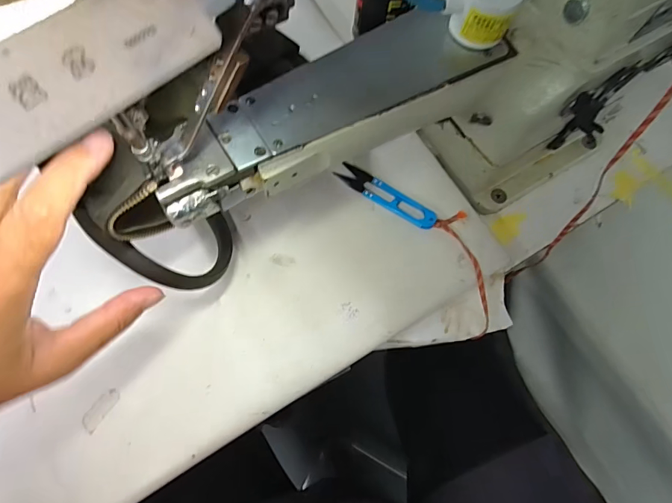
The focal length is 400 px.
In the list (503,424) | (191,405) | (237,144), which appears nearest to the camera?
(237,144)

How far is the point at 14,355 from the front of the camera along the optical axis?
0.633 ft

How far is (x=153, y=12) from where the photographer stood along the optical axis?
0.329 feet

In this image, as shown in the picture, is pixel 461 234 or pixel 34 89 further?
pixel 461 234

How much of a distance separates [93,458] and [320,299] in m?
0.200

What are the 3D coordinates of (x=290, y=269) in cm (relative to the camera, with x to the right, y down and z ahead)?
(-3.9, 1.5, 34.3)

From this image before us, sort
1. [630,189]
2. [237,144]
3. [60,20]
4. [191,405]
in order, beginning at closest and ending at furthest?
[60,20] < [237,144] < [191,405] < [630,189]

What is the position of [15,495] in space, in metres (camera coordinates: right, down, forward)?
(-0.225, 0.172, 0.281)

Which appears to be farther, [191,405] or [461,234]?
[461,234]

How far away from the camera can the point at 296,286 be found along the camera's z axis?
1.108ft

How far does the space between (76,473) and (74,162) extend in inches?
9.13

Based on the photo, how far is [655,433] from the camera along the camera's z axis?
54.0 cm

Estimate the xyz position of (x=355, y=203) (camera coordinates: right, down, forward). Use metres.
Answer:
(0.018, -0.043, 0.362)

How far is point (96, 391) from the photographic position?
30.1cm

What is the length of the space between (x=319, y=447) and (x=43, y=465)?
2.500 feet

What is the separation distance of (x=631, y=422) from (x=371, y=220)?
53.0cm

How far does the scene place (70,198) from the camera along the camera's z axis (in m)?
0.188

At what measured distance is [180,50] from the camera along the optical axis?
10.7 cm

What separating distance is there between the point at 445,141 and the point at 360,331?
195mm

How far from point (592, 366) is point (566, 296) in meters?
0.117

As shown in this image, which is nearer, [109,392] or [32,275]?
[32,275]

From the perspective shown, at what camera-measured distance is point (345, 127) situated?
9.28 inches

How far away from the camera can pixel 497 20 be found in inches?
9.23
